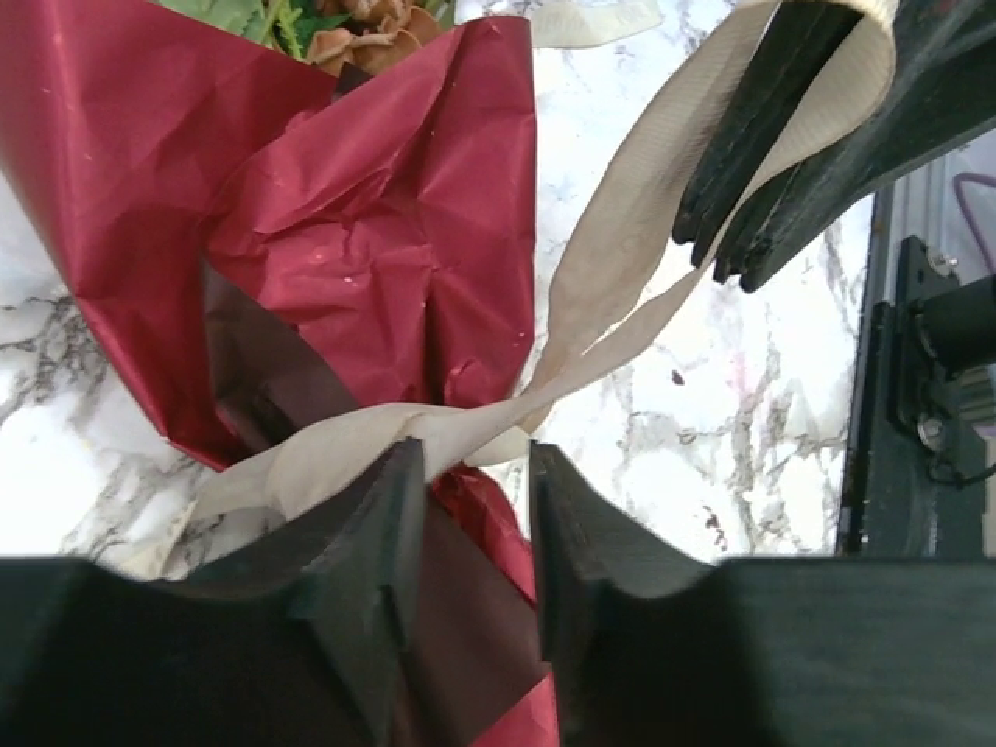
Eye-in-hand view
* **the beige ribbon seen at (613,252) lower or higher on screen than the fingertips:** higher
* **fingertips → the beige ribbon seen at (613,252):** 65 millimeters
